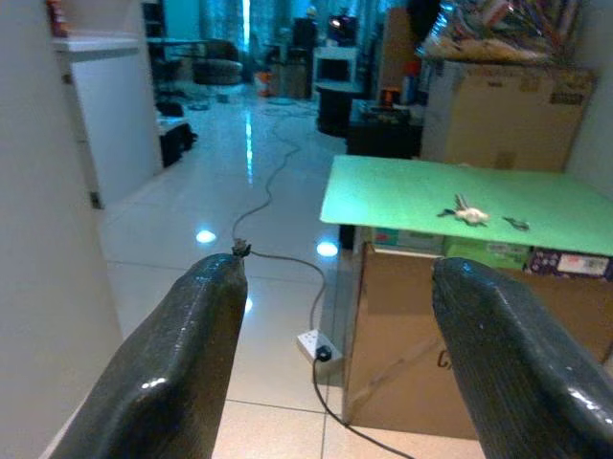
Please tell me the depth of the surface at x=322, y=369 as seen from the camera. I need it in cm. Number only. 107.2
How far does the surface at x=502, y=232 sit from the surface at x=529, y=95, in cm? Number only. 49.1
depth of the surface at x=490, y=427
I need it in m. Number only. 0.069
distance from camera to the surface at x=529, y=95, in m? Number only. 0.951
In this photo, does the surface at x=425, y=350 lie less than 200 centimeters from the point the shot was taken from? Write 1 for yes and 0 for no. 1
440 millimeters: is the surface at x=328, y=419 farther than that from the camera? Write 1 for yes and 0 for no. 1
